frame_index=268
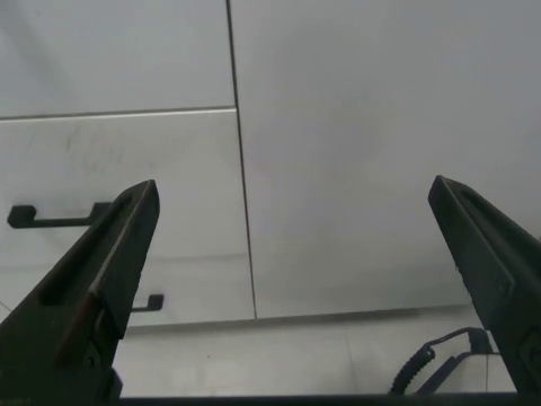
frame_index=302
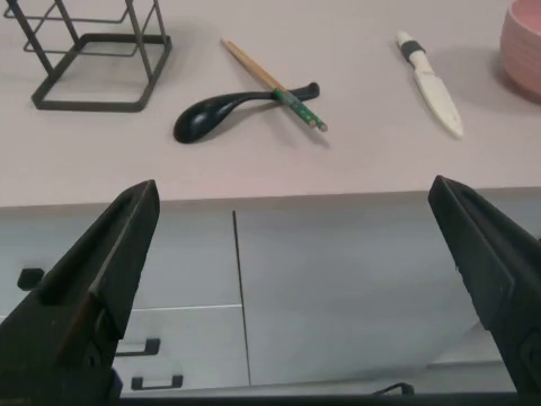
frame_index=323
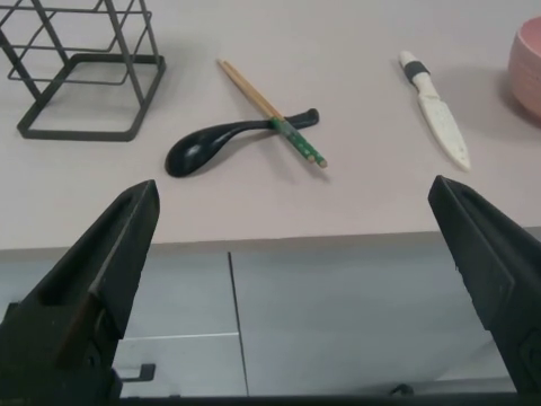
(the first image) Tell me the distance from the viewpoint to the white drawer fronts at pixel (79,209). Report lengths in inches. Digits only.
14.5

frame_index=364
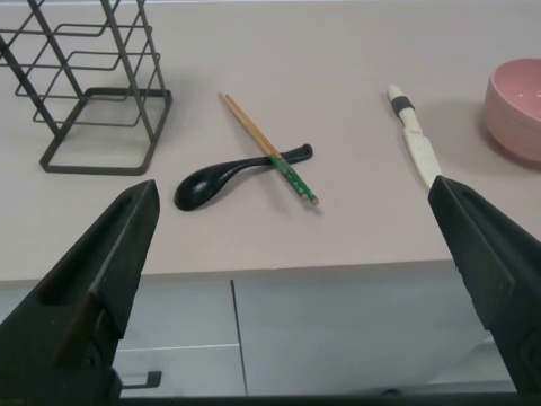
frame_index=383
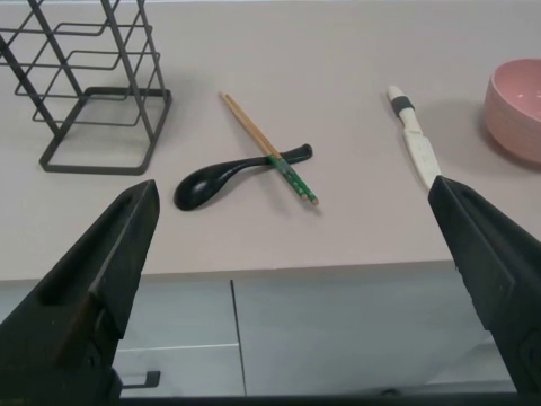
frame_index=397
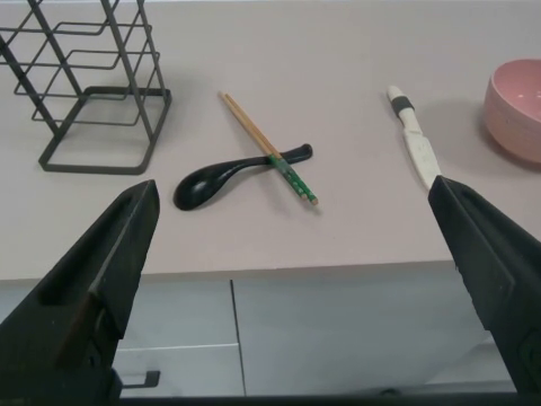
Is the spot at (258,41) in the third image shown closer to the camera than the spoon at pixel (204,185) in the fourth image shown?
No.

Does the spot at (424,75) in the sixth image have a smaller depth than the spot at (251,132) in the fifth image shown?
No.

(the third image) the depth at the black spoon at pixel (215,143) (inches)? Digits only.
12.1

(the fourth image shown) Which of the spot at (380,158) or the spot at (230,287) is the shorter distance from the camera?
spot at (230,287)

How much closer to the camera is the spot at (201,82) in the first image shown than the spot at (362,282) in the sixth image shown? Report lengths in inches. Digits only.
3.2

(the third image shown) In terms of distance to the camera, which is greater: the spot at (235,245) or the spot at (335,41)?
spot at (335,41)

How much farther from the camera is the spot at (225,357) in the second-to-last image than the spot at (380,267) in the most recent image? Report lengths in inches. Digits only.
8.6

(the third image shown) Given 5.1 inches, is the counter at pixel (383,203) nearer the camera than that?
No.

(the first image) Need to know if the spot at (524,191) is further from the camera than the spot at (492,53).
Yes.

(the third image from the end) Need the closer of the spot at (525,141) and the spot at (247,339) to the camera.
spot at (525,141)

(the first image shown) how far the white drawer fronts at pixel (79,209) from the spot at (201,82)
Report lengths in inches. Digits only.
7.8

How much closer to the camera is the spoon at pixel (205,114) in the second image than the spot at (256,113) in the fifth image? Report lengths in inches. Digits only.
5.2

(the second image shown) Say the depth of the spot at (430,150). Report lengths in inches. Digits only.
12.9

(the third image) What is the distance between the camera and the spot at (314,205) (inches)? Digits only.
11.4

